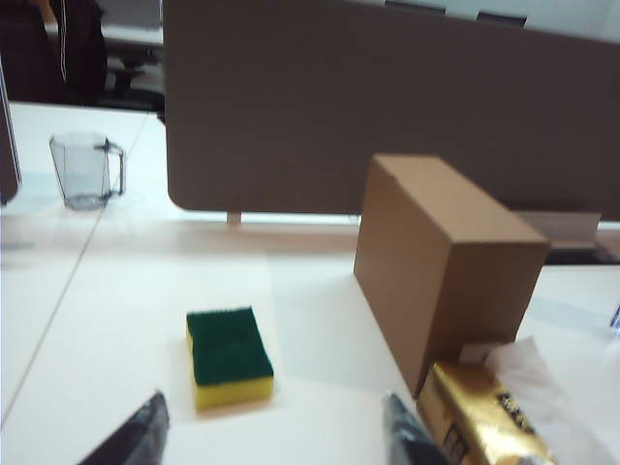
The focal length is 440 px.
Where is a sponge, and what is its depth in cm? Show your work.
Location: (231, 365)
Edge pixels: (191, 360), (264, 352)
Size in the image = √((264 − 191)² + (360 − 352)²) = 73 px
Physical size ≈ 6.7 cm
Depth = focal length × physical size / size in the image = 440 × 6.7 / 73 = 40.4 cm
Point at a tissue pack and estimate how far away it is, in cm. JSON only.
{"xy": [475, 420], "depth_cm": 34.5}
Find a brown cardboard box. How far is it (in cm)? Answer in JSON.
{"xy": [449, 263], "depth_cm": 36.6}
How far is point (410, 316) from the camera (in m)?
0.437
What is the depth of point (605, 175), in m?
0.834
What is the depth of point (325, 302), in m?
0.560
